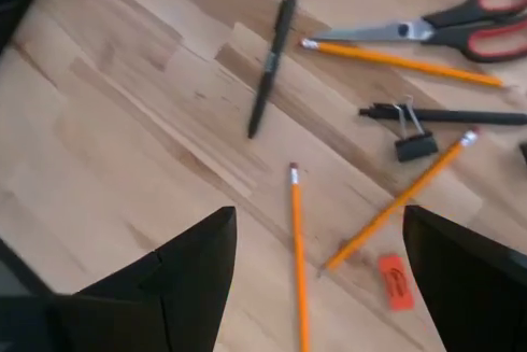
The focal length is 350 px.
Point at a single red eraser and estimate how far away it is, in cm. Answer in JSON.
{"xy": [395, 281], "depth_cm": 30.3}
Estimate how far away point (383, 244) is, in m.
0.308
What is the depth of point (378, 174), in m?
0.308
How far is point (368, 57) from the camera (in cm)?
30.5
